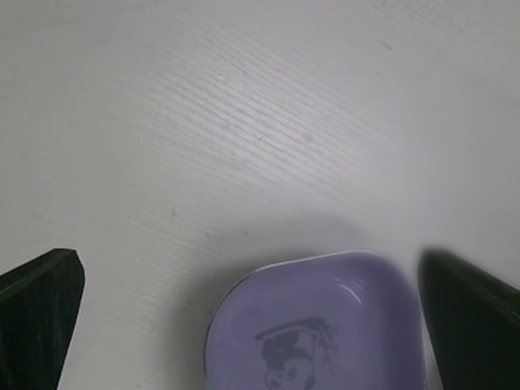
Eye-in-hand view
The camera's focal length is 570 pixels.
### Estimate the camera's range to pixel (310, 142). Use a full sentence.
The distance between the lens and pixel (310, 142) is 0.368 meters.

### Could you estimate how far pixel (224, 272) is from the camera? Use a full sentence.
The scene depth at pixel (224, 272) is 0.347 meters.

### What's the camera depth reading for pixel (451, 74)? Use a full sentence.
In this image, the depth of pixel (451, 74) is roughly 0.409 meters.

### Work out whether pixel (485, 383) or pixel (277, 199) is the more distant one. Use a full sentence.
Out of pixel (485, 383) and pixel (277, 199), the one further from the camera is pixel (277, 199).

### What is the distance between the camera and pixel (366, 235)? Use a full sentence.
The camera sees pixel (366, 235) at a depth of 0.384 meters.

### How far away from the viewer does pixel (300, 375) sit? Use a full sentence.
In this image, the depth of pixel (300, 375) is roughly 0.365 meters.

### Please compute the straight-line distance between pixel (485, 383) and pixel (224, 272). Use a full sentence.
Measured point to point, pixel (485, 383) and pixel (224, 272) are 0.249 meters apart.

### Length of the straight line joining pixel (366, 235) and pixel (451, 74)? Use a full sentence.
The Euclidean distance from pixel (366, 235) to pixel (451, 74) measures 0.134 meters.

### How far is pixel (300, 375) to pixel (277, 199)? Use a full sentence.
The segment joining pixel (300, 375) and pixel (277, 199) has a length of 0.113 meters.

